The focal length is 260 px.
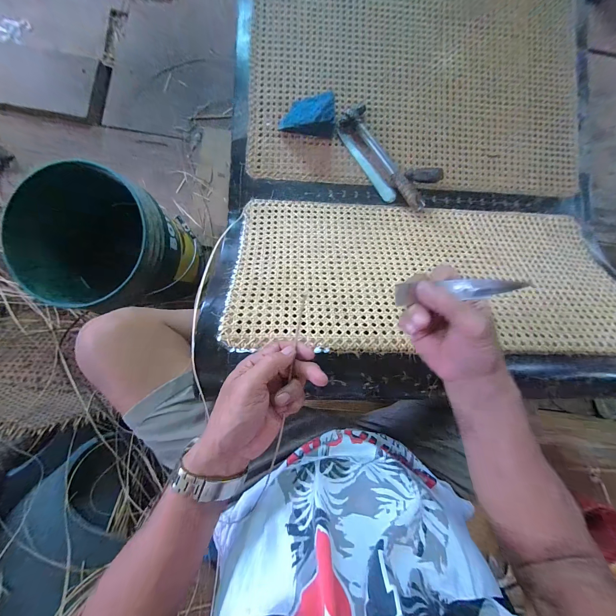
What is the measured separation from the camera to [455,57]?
547mm

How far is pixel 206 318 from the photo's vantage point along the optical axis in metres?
0.358

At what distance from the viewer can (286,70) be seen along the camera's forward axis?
1.703 ft

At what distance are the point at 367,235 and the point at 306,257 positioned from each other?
12.6 centimetres

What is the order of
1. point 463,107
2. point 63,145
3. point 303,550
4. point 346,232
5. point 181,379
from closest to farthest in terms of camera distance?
point 303,550 < point 181,379 < point 346,232 < point 463,107 < point 63,145

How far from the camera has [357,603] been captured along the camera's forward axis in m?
0.208

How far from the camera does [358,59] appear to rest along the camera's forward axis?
0.529m

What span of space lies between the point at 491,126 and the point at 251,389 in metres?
0.695

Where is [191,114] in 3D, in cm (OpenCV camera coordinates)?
(-37.6, -62.5, 84.7)

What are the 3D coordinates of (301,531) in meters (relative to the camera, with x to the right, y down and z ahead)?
(-0.007, 0.235, 0.275)

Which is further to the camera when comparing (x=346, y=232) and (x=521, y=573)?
(x=346, y=232)

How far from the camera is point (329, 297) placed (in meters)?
0.400

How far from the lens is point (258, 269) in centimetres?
43.2

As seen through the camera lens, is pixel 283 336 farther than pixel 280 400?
Yes

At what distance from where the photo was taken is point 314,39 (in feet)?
1.721

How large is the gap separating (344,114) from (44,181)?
0.622m

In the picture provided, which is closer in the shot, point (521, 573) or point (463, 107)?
point (521, 573)

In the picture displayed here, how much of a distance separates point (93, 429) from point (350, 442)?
537mm

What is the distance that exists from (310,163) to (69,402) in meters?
0.735

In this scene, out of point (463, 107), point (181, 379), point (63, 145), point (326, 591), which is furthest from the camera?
point (63, 145)

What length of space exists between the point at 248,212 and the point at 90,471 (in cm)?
55.8

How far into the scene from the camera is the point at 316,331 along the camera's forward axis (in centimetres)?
36.6

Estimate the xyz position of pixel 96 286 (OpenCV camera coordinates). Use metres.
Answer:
(-0.544, -0.056, 0.673)
